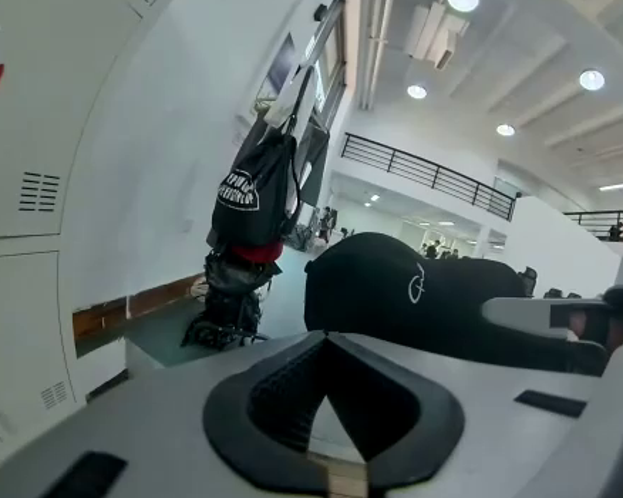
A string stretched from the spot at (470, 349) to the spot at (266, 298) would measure 7 feet.
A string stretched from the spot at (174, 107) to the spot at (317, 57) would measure 9 feet.
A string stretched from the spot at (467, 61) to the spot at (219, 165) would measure 21 feet.
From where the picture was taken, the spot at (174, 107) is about 3 feet away.
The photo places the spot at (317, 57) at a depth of 8 feet.
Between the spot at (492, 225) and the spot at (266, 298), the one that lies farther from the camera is the spot at (492, 225).
